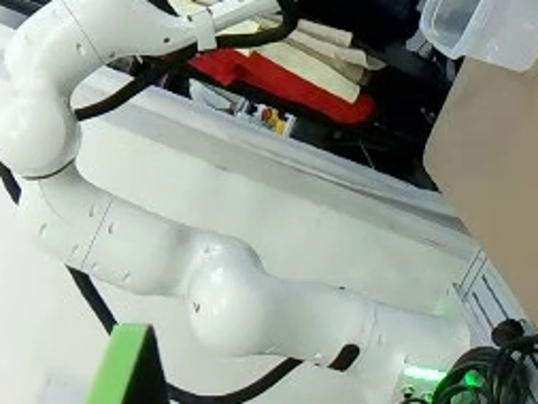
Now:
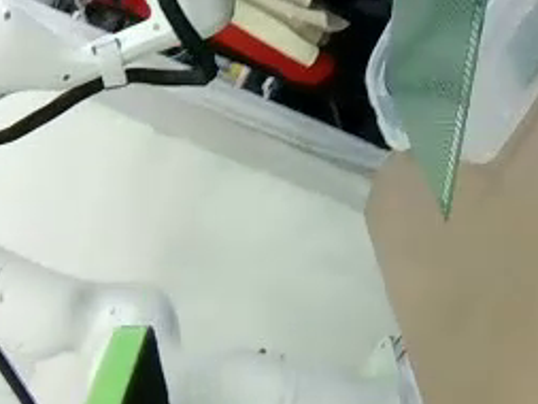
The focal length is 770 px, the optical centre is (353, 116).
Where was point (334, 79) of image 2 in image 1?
[374, 118]
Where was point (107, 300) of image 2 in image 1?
[202, 243]
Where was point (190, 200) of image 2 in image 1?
[248, 232]
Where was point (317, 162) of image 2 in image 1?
[365, 195]
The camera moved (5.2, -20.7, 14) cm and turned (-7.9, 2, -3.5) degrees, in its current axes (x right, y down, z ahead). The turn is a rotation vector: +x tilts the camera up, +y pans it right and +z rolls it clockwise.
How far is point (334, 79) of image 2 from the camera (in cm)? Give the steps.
Same point in image 1: (374, 118)
Lens distortion: small
Corrected for the turn = (374, 118) rotated by (7.9, -2, 3.5) degrees = (350, 12)
Disparity in y = 12 − 79 = -67 px
Pixels from centre = 12 − 116 = -104 px
Depth = (focal length × move down − pixels from centre × move ahead) ÷ disparity = (770 × (-20.7) − (-104) × 14) ÷ (-67) = (-15939 − (-1456)) ÷ (-67) = -14483 ÷ (-67) = 216.2 cm
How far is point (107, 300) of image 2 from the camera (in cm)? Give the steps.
Same point in image 1: (202, 243)
Lens distortion: too large to triangulate
Depth by eye ≈ 85.6 cm
